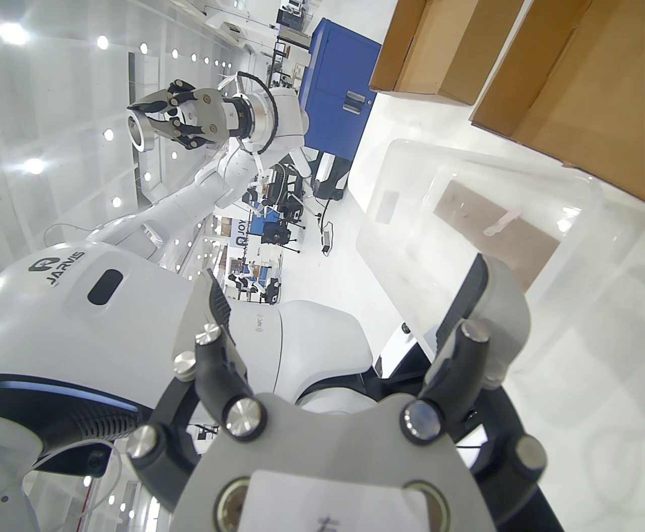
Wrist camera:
<question>What's the range from the camera to the spot at <100, 21>?
[A] 2814mm [B] 4268mm</question>
<answer>[A] 2814mm</answer>
<question>As seen in the photo, which lies farther from the camera: the spot at <333, 437> or the spot at <305, 335>?
[A] the spot at <333, 437> [B] the spot at <305, 335></question>
<answer>[B] the spot at <305, 335></answer>
<question>Estimate how far from the lens the spot at <599, 120> is.
[A] 110mm [B] 210mm [C] 58mm</question>
<answer>[B] 210mm</answer>
<question>What distance separates the spot at <528, 260> from the camera?
[A] 258mm [B] 116mm [C] 173mm [D] 385mm</question>
<answer>[A] 258mm</answer>
<question>Does the spot at <107, 177> appear closer to the camera than the spot at <178, 366> in this picture?
[A] No [B] Yes</question>
<answer>[A] No</answer>
